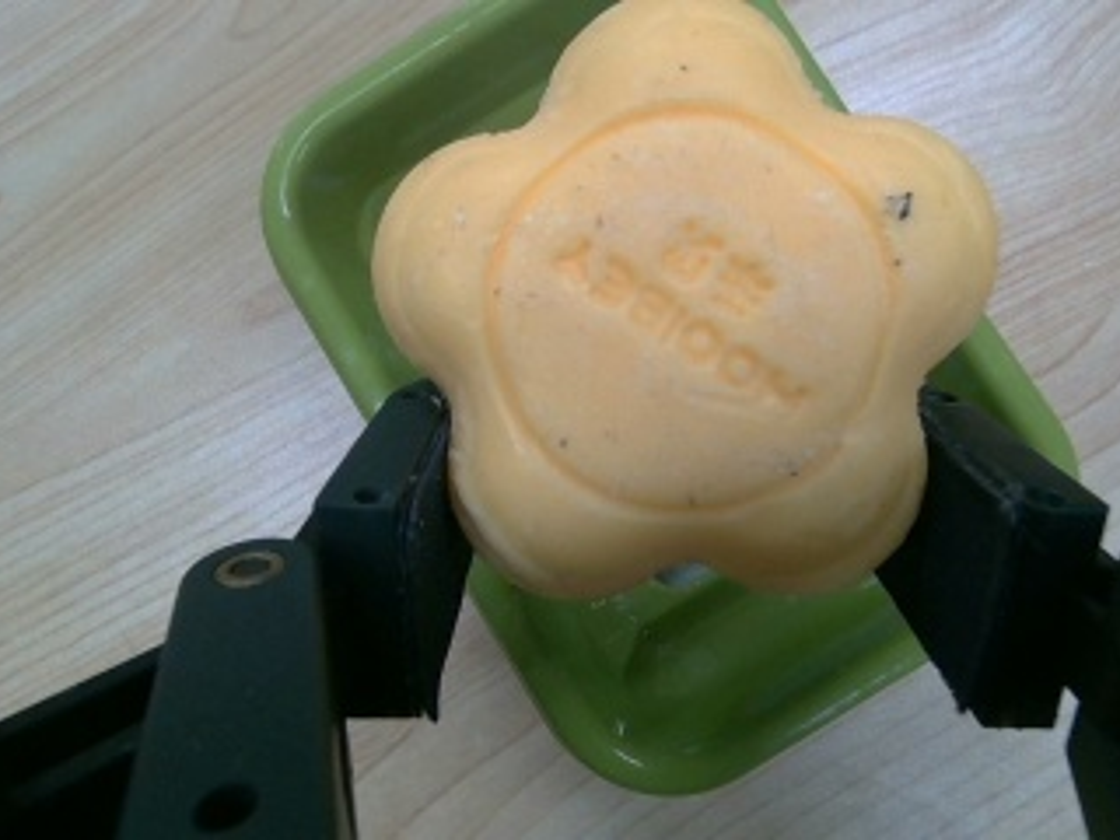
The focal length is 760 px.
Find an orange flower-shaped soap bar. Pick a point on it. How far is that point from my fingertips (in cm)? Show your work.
Where the fingertips would meet: pixel (659, 434), depth ≈ 11.2 cm
Orange flower-shaped soap bar: pixel (687, 264), depth ≈ 6.7 cm
Ahead = object depth - fingertip depth = 6.7 - 11.2 = -4.5 cm
Right of the fingertips ≈ -0.1 cm
Down from the fingertips ≈ -1.6 cm
Distance = sqrt(ahead^2 + right^2 + down^2) = sqrt((-4.5)^2 + (-0.1)^2 + (-1.6)^2) = 4.8 cm
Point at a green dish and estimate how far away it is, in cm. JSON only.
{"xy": [687, 673], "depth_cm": 13.0}
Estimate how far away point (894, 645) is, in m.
0.12
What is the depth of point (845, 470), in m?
0.07
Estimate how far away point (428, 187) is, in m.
0.07
